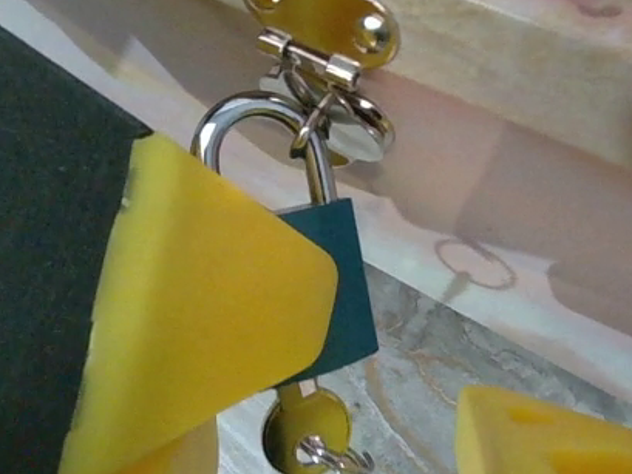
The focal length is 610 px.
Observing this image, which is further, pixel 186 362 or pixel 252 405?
pixel 252 405

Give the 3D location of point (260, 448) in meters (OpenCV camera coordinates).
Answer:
(-0.018, 0.067, 0.198)

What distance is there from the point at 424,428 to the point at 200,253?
0.484 feet

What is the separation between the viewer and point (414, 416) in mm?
191

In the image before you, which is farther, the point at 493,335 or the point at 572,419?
the point at 493,335

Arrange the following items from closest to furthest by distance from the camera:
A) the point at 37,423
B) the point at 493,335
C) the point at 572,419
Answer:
the point at 37,423, the point at 572,419, the point at 493,335

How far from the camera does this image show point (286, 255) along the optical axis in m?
0.075

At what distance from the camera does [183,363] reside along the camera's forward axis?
0.063 meters

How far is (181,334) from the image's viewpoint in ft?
0.204

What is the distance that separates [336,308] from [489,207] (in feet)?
0.127

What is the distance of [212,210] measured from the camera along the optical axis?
0.203 feet

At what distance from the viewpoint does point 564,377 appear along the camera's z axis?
185mm

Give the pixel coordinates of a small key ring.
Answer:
(345,459)

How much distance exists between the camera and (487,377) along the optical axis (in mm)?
189

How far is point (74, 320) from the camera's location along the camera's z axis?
5.6 centimetres

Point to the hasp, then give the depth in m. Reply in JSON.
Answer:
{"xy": [314, 8], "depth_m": 0.080}

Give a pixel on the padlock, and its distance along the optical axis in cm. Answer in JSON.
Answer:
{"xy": [343, 274], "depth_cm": 9.0}

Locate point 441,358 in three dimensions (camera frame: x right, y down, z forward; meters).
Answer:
(0.039, 0.038, 0.192)

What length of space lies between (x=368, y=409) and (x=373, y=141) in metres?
0.119

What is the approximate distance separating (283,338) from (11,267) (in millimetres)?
35
